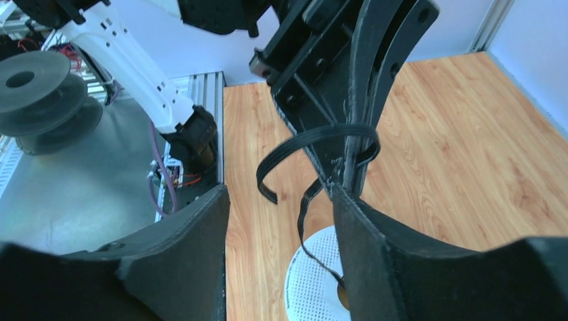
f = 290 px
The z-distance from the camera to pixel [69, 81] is 69.3 centimetres.
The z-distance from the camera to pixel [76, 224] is 55.5 centimetres.
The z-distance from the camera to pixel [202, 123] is 50.7 centimetres.
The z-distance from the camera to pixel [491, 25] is 76.2 centimetres.
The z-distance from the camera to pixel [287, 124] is 18.4 centimetres.
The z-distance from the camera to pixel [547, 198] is 52.5 centimetres.
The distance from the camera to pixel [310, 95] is 17.5 centimetres.
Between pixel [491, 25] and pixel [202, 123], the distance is 79.0 centimetres.
